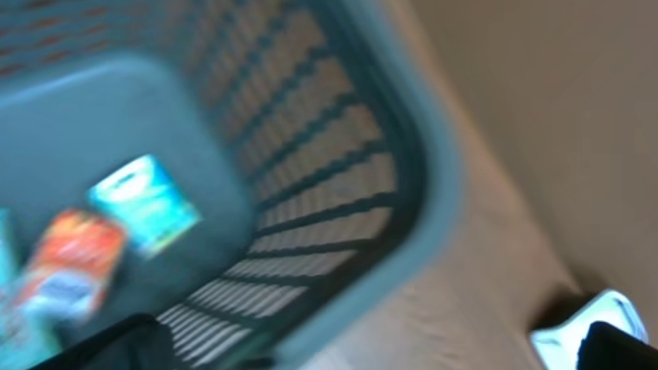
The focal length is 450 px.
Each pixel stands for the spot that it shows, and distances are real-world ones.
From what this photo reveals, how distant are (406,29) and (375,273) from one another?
20.75 inches

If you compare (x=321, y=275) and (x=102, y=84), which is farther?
(x=102, y=84)

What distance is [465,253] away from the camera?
0.59 meters

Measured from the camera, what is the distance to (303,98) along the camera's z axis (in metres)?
0.32

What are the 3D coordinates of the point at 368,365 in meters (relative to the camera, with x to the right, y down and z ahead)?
(0.045, 0.202, 0.500)

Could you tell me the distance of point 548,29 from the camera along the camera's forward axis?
54.1cm

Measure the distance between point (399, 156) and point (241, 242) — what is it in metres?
0.23

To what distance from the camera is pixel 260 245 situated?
1.368ft

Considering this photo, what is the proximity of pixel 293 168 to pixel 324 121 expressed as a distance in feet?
0.23

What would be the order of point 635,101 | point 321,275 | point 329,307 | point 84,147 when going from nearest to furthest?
point 329,307
point 321,275
point 84,147
point 635,101

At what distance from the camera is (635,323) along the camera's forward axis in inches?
22.63

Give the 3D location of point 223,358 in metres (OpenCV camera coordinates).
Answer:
(-0.048, 0.080, 0.212)

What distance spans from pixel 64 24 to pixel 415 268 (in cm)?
32.9

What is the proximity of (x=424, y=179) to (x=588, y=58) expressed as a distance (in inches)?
16.16

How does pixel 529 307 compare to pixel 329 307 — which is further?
pixel 529 307

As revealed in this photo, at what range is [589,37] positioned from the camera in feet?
1.66

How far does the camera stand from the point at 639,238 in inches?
22.56

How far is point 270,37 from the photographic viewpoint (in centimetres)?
32.0

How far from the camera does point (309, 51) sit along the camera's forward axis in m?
0.30

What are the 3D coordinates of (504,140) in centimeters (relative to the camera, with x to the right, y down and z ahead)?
(27.1, -6.8, 66.8)

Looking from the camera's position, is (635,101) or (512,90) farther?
(512,90)

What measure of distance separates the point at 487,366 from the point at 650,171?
0.32 metres

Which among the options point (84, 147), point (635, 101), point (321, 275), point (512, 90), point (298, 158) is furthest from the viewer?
point (512, 90)
